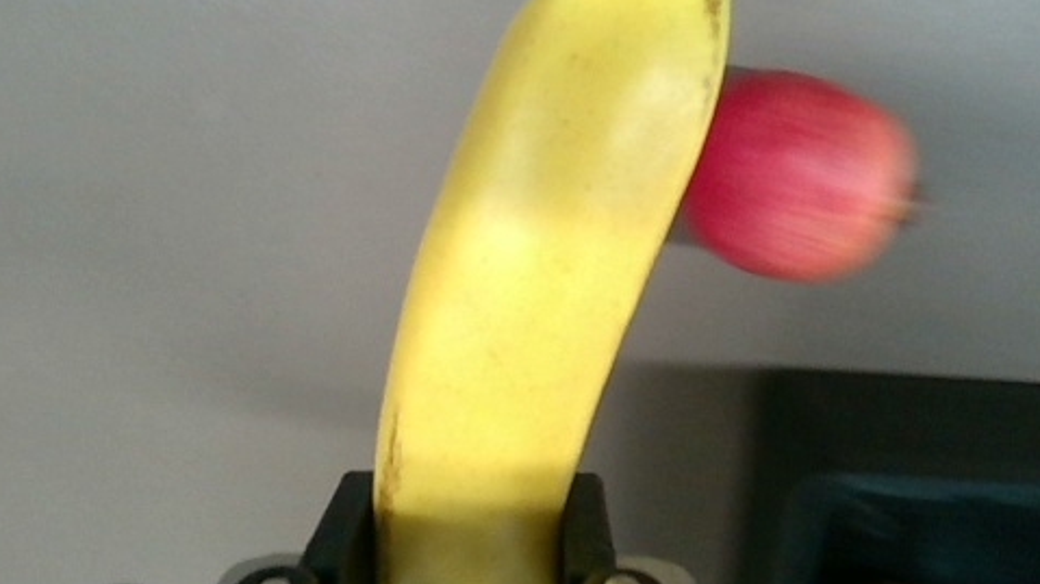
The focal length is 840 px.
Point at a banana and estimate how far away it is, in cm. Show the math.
Position in the image: (580, 144)
Edge pixels: (412, 278), (621, 336)
Span in the image = √((621 - 412)² + (336 - 278)²) = 217 px
Physical span ≈ 3.4 cm
Distance from the camera = focal length × physical span / span in the image = 840 × 3.4 / 217 = 13.2 cm
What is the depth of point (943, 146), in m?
0.340
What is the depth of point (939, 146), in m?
0.340
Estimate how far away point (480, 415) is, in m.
0.128
